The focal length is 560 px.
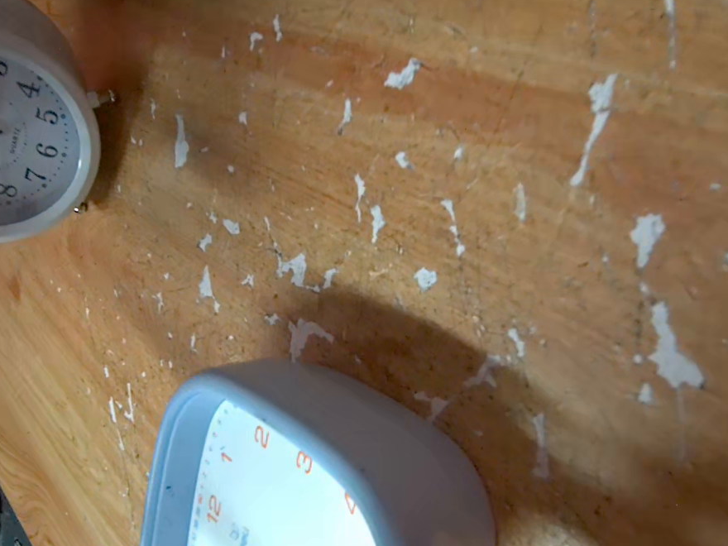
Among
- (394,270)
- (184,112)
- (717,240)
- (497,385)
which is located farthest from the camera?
(184,112)

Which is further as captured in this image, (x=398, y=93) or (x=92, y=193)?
(x=92, y=193)

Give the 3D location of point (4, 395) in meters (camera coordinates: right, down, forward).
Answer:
(-0.217, 0.070, 0.328)

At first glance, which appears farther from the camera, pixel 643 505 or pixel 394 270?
pixel 394 270

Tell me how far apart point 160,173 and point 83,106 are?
3.8 cm

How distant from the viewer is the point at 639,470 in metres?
0.110

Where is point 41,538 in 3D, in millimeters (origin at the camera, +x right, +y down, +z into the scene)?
(-176, 136, 290)

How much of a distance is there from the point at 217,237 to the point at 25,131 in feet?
0.303

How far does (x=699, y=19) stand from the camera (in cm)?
11.1

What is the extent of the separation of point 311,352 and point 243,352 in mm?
33

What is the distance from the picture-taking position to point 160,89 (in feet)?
0.751

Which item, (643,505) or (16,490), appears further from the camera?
(16,490)

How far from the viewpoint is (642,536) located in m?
0.109

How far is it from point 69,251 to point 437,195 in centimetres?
21.1

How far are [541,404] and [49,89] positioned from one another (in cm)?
20.8

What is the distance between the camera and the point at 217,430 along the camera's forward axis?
0.489 feet

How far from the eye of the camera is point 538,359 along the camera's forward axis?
0.411 feet

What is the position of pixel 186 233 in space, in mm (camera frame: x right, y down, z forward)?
(-68, -13, 214)

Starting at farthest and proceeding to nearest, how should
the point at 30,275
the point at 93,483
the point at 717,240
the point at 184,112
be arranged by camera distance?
the point at 30,275 > the point at 93,483 > the point at 184,112 > the point at 717,240

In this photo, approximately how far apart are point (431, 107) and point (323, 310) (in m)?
0.061

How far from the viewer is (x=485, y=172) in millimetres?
137

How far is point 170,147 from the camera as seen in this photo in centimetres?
22.3

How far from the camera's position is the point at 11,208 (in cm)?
23.4
